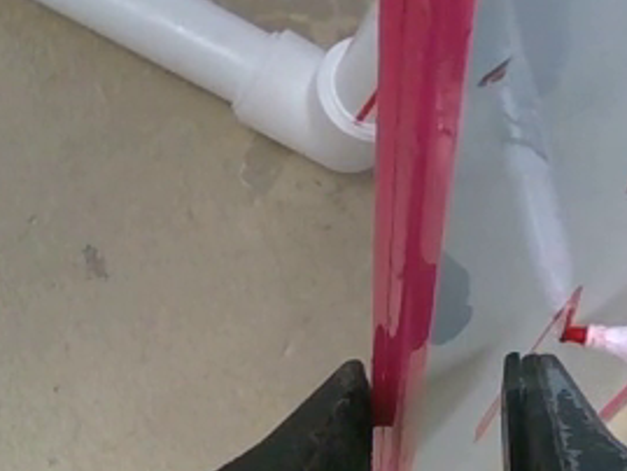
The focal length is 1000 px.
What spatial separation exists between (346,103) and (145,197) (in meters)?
0.074

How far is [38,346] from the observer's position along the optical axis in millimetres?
311

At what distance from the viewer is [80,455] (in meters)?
0.306

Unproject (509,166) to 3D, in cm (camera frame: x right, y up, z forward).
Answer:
(2.2, 0.8, 10.8)

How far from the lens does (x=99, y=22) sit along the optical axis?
1.055 ft

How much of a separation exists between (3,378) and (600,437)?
22.9 cm

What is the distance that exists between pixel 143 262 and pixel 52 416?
2.03 inches

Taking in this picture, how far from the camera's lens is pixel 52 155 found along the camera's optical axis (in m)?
0.325

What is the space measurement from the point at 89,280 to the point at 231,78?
0.075 m

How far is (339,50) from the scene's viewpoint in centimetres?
30.5

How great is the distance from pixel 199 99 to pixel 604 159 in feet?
0.738

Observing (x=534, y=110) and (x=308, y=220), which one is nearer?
(x=534, y=110)

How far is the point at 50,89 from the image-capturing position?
12.99 inches

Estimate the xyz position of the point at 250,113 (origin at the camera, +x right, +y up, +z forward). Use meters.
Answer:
(-0.018, 0.039, 0.325)

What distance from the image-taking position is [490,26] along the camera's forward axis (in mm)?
87

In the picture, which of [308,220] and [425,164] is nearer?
[425,164]

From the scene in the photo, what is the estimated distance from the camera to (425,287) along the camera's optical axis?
114mm

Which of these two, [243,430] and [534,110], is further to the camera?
[243,430]

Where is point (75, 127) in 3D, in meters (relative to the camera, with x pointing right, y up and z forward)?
(-0.072, 0.034, 0.329)

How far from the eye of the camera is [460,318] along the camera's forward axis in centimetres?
12.9

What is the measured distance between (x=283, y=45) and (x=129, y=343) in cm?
10.2
